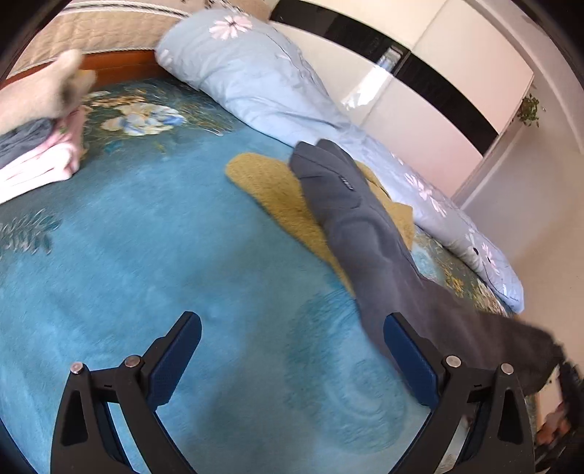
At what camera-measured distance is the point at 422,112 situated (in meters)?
1.238

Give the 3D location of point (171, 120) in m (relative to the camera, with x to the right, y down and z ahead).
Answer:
(-0.260, -0.285, 0.376)

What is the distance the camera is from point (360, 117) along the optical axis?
1.422 meters

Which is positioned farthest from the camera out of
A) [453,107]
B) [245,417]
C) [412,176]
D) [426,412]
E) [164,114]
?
[453,107]

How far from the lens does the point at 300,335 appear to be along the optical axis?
19.4cm

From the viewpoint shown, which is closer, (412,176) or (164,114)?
(164,114)

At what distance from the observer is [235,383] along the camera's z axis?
0.141m

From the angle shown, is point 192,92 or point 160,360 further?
point 192,92

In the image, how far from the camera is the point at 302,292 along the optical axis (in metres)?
0.232

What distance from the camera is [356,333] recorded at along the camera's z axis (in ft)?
0.732

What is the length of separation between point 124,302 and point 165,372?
0.110 m

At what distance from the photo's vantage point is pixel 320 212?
276mm

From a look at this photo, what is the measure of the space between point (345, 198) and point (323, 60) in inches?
63.80

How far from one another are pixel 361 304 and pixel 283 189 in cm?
18.0

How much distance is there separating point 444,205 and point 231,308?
34.42 inches

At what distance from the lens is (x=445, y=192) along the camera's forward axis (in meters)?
1.577

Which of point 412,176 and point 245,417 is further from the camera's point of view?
point 412,176

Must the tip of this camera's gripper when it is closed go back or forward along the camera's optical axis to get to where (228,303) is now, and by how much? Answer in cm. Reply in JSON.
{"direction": "forward", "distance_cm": 5.4}

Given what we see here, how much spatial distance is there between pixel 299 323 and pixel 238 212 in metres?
0.153

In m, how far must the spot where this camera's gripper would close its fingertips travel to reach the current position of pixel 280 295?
0.087

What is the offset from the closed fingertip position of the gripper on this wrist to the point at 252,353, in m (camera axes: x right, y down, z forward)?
(-0.030, 0.047, 0.033)

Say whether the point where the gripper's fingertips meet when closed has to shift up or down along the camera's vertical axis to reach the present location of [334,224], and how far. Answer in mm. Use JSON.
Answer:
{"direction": "up", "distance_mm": 67}

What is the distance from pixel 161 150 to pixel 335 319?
1.150 feet

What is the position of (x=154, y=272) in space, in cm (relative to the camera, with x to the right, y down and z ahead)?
(-11.8, 1.9, 16.7)

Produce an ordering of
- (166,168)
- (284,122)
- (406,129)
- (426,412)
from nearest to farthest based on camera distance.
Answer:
(426,412), (166,168), (284,122), (406,129)

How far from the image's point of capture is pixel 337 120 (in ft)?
2.195

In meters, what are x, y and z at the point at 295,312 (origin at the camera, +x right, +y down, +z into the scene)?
(0.004, 0.059, 0.210)
